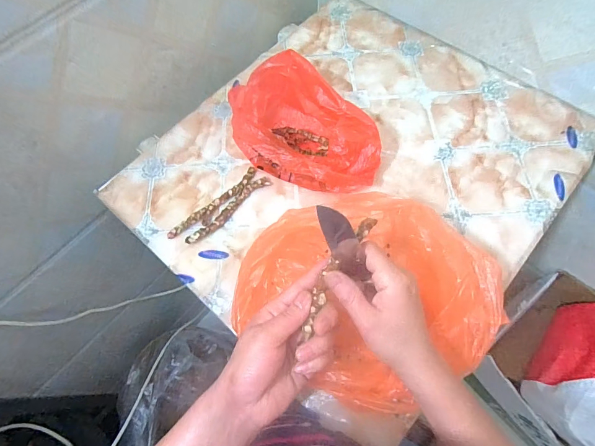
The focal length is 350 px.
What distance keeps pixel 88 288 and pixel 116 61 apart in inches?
17.59

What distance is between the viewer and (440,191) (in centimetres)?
47.3

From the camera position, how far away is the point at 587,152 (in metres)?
0.48

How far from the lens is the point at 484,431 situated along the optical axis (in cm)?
27.9

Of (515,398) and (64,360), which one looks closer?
(515,398)

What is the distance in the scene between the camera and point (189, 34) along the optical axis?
1.776 feet

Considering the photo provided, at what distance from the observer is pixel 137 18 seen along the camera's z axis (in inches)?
18.24

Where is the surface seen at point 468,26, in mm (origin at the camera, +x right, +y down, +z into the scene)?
(263, -302, 534)

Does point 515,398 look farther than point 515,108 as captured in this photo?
Yes

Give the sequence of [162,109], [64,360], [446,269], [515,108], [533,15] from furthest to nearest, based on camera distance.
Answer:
[64,360] > [162,109] > [515,108] > [533,15] > [446,269]

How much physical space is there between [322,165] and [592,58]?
15.44 inches

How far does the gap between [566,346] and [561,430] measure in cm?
14.6

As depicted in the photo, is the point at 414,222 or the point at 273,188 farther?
the point at 273,188

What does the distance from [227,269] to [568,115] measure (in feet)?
1.74

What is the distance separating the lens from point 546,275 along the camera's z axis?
2.558ft

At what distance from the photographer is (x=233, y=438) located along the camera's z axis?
0.27m

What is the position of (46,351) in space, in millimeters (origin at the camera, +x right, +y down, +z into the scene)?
(-534, 274, 740)

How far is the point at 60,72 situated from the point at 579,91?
0.71m

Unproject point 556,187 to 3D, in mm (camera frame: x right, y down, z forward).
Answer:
(344, -47, 462)

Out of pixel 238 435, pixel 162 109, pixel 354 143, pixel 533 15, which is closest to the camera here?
pixel 238 435

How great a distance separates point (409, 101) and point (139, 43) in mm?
402

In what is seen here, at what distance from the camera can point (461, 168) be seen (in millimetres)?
482

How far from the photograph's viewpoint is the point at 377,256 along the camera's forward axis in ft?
0.98
